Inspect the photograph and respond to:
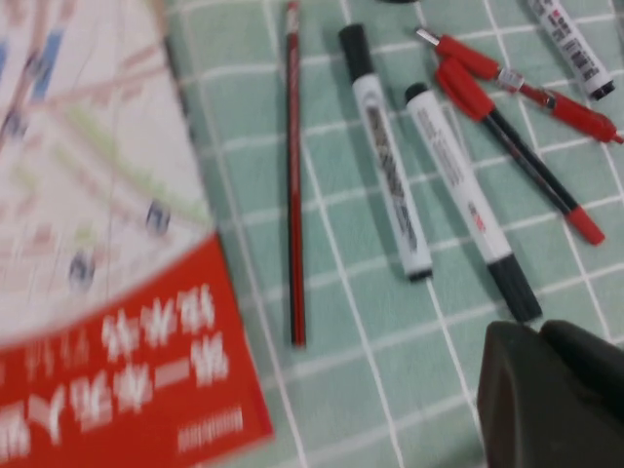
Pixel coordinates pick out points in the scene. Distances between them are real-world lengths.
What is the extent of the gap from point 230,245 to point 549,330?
0.224m

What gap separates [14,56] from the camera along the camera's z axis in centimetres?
29.9

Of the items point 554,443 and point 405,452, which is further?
point 405,452

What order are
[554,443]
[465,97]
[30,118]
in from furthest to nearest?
[465,97] > [30,118] > [554,443]

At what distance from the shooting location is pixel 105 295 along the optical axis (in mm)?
277

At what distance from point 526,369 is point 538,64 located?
0.347m

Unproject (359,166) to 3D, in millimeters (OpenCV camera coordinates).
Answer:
(26, -43, 345)

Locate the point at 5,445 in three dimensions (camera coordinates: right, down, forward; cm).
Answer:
(-13.1, 8.7, 25.3)

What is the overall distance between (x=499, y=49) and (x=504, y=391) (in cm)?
33.4

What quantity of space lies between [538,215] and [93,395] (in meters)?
0.266

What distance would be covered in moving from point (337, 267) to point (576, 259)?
0.485 feet

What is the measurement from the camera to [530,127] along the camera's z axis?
376mm

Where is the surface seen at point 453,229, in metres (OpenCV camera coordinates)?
(0.082, -0.006, 0.346)

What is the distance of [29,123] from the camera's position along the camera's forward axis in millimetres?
291

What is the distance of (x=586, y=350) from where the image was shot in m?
0.099

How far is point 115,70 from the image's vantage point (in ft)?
1.009

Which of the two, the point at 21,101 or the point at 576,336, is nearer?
the point at 576,336

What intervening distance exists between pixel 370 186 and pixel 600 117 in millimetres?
158

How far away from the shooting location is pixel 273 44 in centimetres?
35.4

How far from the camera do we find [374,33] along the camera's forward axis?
37.3 cm

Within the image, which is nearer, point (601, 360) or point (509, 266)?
point (601, 360)

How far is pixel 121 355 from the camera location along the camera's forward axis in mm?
271

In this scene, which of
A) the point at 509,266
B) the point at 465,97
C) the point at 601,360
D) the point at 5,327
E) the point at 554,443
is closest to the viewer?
the point at 554,443
